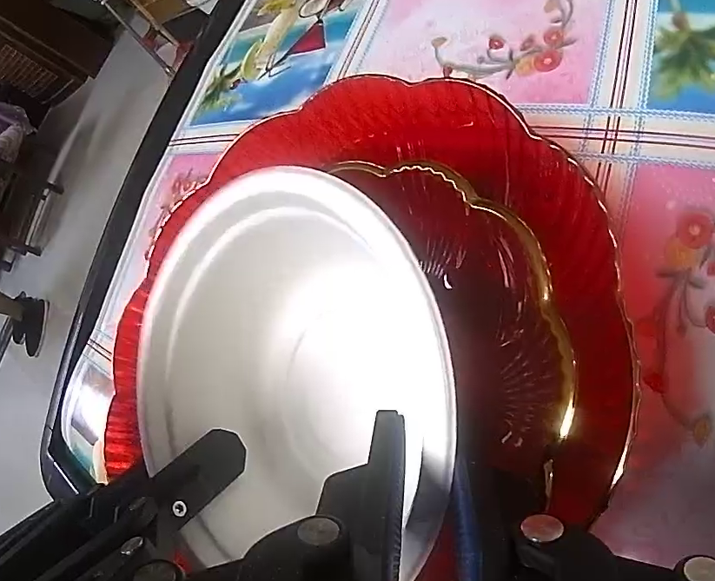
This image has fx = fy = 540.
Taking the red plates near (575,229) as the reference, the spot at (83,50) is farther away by 3.00 m.
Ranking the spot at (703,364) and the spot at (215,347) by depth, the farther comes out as the spot at (215,347).
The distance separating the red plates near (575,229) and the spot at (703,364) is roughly 0.06 m.
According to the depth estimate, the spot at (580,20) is 0.19 m from the camera.
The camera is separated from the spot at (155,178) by 0.35 m.
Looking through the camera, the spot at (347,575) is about 0.07 m away.
